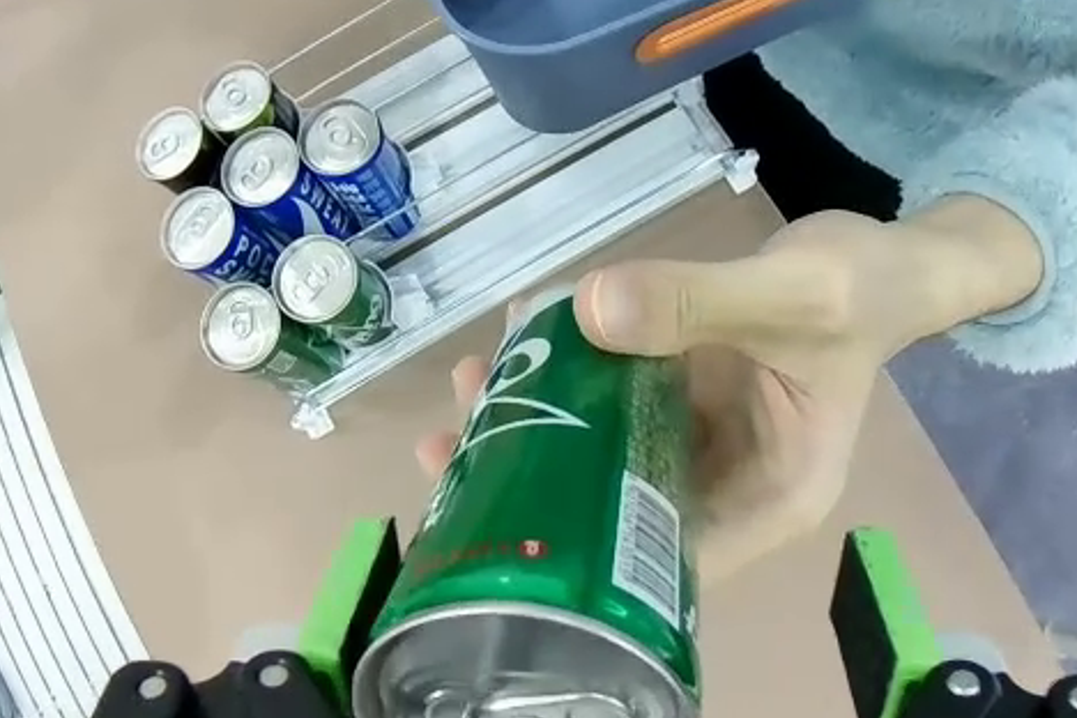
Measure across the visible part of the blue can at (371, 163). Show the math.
True size: about 4.7 cm
Opposite edges: (338, 194), (394, 143)
Size in pixels = sqrt((394 - 338)^2 + (194 - 143)^2) = 76 px
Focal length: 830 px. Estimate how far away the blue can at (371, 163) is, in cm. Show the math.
Depth = focal length * true size / size in pixels = 830 * 4.7 / 76 = 51.3 cm
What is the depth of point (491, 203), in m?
0.607
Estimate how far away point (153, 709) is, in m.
0.083
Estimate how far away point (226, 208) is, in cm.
46.1
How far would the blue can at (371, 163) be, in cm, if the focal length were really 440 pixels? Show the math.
Depth = focal length * true size / size in pixels = 440 * 4.7 / 76 = 27.2 cm
